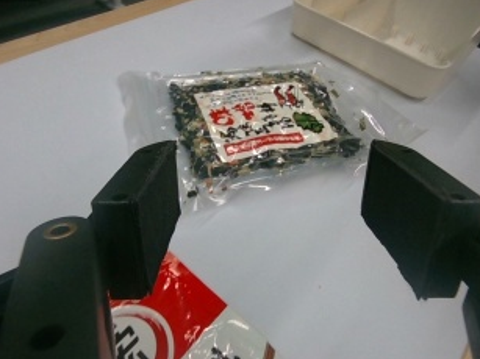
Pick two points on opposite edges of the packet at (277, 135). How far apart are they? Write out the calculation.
Physical size ≈ 30.3 cm
Opposite edges: (129, 143), (417, 128)
Size in pixels = sqrt((417 - 129)^2 + (143 - 128)^2) = 288 px
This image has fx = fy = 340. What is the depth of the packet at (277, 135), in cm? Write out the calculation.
Distance = focal length * physical size / size in pixels = 340 * 30.3 / 288 = 35.8 cm
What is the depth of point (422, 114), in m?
0.400
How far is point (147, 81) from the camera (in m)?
0.366
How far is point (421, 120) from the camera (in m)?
0.392
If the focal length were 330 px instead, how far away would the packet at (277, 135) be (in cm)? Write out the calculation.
Distance = focal length * physical size / size in pixels = 330 * 30.3 / 288 = 34.7 cm
